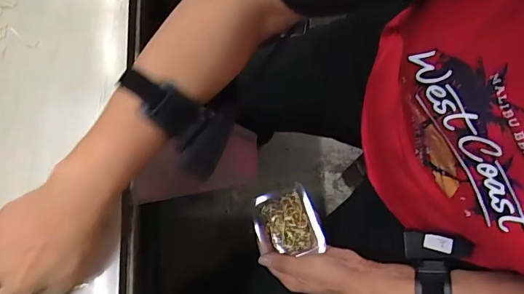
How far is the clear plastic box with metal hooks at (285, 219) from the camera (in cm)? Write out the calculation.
Opposite edges: (253, 222), (320, 222)
Actual size ≈ 8.5 cm
Size in pixels = 320 - 253 = 67 px
Focal length ≈ 430 px
Distance from the camera = focal length · actual size / size in pixels = 430 · 8.5 / 67 = 54.6 cm
